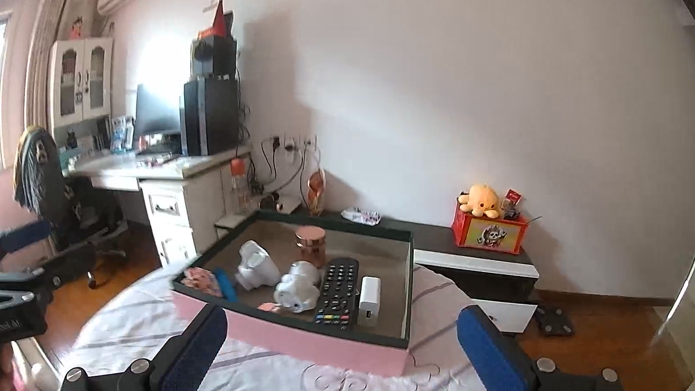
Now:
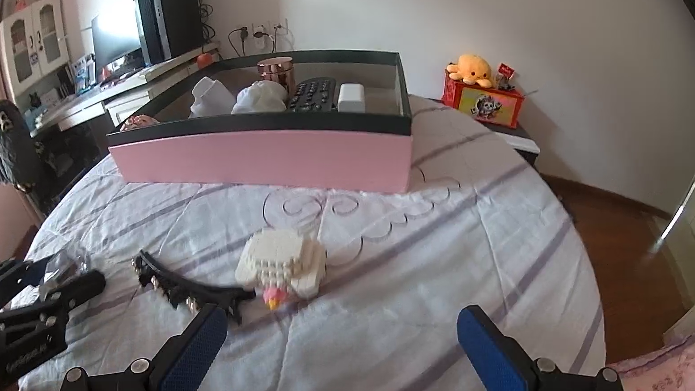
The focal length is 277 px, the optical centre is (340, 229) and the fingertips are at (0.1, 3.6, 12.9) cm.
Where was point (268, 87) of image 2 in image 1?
[307, 275]
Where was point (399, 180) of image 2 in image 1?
[395, 371]
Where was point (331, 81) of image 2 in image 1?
[355, 264]
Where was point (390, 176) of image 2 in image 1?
[390, 367]
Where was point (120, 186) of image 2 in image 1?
[176, 320]
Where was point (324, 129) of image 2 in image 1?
[347, 339]
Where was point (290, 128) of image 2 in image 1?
[323, 333]
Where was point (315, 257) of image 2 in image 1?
out of view
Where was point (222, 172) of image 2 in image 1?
[269, 345]
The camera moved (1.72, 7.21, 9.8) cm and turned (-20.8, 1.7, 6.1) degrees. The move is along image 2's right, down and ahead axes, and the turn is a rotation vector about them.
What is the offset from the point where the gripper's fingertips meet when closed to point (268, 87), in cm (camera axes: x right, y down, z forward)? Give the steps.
Match in image 1: (307, 275)
Lens distortion: too large to triangulate
Depth: about 22.2 cm
Right of the camera: about -6.5 cm
Down from the camera: about -13.0 cm
From the fingertips = (right, down, depth) - fingertips = (-6.5, -13.0, 22.2) - (0.1, 3.6, 12.9) = (-6.6, -16.6, 9.3) cm
Between the fingers? no
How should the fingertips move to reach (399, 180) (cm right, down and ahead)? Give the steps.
Match in image 1: (395, 371)
Lens distortion: too large to triangulate
Depth: about 18.3 cm
Right of the camera = (x - centre x) * depth / focal length = (399 - 340) * 18.3 / 277 = 3.9 cm
Down from the camera = (y - centre y) * depth / focal length = (180 - 229) * 18.3 / 277 = -3.2 cm
From the fingertips = (right, down, depth) - fingertips = (3.9, -3.2, 18.3) - (0.1, 3.6, 12.9) = (3.8, -6.8, 5.4) cm
Between the fingers? no
